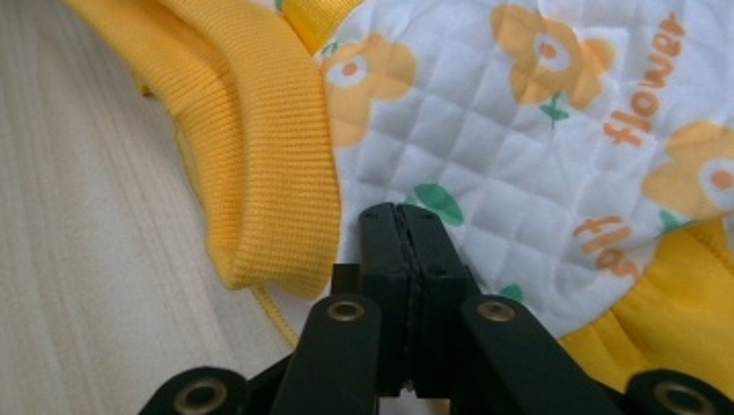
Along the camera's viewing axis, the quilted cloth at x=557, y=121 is 10.1 centimeters out.
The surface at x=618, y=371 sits 8.7 centimeters from the camera.
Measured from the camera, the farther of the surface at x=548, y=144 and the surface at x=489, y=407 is the surface at x=548, y=144.
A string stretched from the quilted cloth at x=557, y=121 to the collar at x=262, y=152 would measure 6.5 centimeters.
